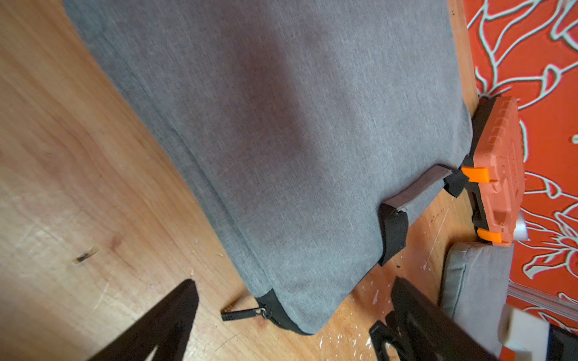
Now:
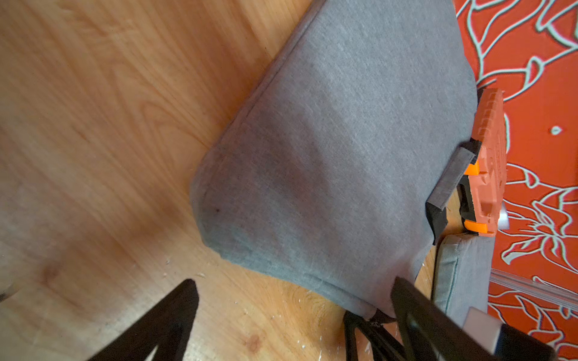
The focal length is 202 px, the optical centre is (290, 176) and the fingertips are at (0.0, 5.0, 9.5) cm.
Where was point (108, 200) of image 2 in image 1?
[155, 190]
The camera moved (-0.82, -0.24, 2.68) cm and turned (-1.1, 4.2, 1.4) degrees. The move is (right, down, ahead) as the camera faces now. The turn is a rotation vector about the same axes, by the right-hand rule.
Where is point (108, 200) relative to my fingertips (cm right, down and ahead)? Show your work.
Match in image 1: (155, 190)
Lens distortion: small
Corrected for the turn = (155, 190) rotated by (1.1, -4.2, -1.4) degrees = (133, 190)
Disparity in x = 133 - 108 = 25 px
Pixels from centre = 133 - 290 = -157 px
Depth = (focal length * move right - pixels from centre * move ahead) / disparity = (202 * (-0.82) - (-157) * 2.68) / 25 = (-165.64 - (-420.76)) / 25 = 255.12 / 25 = 10.2 cm
Right of the camera = (x - centre x) * depth / focal length = (108 - 290) * 10.2 / 202 = -9.2 cm
Down from the camera = (y - centre y) * depth / focal length = (200 - 176) * 10.2 / 202 = 1.2 cm
From the fingertips = (right, down, depth) - fingertips = (-9.2, 1.2, 10.2) - (0.0, 5.0, 9.5) = (-9.2, -3.8, 0.7) cm
Is that point where the fingertips would close? no
